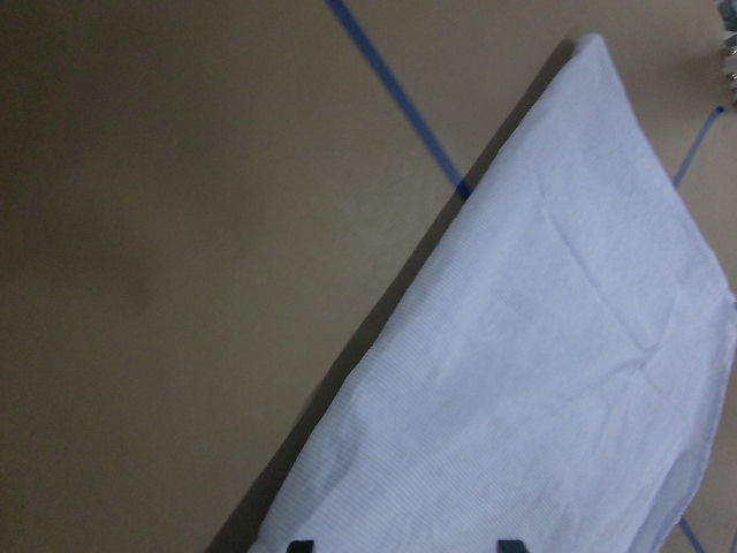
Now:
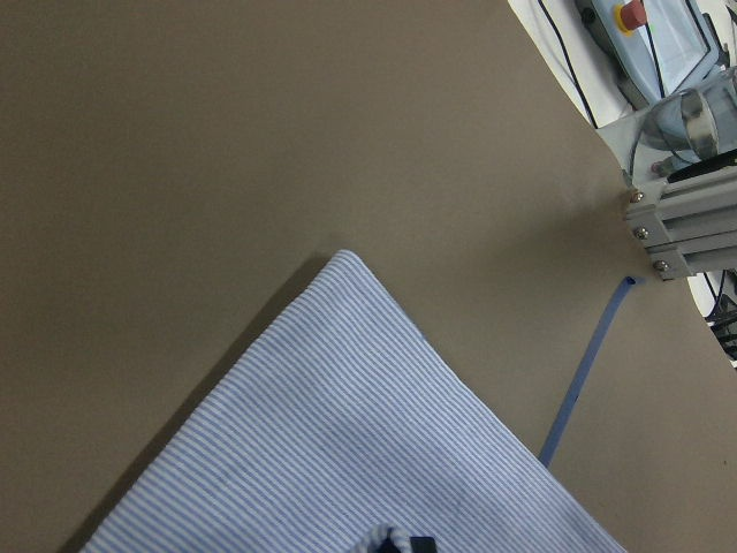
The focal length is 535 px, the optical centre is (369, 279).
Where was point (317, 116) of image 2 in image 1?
out of view
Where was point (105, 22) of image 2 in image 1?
out of view
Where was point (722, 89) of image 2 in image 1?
out of view
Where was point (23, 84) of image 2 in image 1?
out of view
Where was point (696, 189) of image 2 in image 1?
out of view
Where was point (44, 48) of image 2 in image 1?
out of view
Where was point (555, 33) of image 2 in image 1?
out of view
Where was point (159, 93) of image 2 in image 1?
out of view
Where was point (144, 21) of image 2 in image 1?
out of view
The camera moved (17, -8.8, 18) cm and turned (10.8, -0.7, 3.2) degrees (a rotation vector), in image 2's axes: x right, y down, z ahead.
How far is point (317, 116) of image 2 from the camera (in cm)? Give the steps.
Same point in image 1: out of view, so can't triangulate
Depth by eye ≈ 25.2 cm
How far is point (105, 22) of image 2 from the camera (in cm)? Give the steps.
Same point in image 1: out of view, so can't triangulate
Depth by eye ≈ 20.3 cm
